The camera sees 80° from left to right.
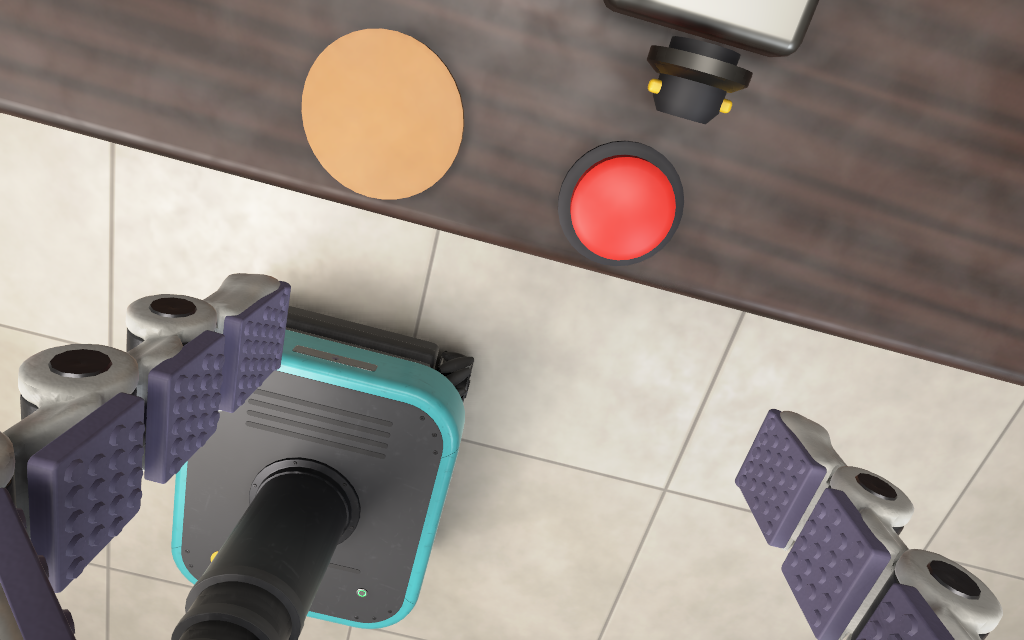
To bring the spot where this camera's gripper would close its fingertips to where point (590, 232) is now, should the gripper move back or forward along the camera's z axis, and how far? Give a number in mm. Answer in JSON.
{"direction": "forward", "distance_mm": 195}

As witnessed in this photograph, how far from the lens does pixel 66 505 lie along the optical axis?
79 millimetres

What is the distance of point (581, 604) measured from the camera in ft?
4.809

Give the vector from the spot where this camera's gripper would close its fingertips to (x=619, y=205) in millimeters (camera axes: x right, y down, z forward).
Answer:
(56, -79, 189)

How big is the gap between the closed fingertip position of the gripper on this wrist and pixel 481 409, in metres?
1.142

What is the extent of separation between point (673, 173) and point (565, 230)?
6.8 centimetres

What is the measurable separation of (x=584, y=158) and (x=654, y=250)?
0.223 feet

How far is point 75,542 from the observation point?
0.270 ft

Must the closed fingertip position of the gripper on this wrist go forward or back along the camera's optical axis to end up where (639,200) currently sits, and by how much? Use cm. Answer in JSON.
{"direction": "forward", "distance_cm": 18.8}

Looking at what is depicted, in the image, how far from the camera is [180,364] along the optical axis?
0.101 m

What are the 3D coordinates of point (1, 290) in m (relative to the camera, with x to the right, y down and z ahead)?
(-1.016, -0.059, 1.222)

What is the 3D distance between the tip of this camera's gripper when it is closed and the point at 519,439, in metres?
1.175

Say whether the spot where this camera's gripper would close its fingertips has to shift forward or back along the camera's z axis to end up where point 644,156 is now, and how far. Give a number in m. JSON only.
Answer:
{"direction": "forward", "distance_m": 0.192}

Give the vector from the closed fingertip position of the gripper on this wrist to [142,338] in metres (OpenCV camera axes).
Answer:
(-0.069, -0.013, -0.039)

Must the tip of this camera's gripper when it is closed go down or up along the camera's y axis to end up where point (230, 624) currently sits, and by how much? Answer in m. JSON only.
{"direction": "down", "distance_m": 0.373}

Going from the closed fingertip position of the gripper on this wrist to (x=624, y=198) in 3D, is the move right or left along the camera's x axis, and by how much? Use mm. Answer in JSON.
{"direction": "right", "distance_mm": 59}

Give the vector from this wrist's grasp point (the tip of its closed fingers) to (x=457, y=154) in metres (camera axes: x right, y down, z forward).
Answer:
(-0.034, -0.110, 0.201)

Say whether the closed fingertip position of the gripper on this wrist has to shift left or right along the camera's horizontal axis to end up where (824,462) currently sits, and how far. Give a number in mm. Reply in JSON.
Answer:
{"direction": "right", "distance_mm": 62}

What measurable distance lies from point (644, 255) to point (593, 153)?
6.7cm

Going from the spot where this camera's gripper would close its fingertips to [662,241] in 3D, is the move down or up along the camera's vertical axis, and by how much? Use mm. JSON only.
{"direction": "up", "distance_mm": 62}
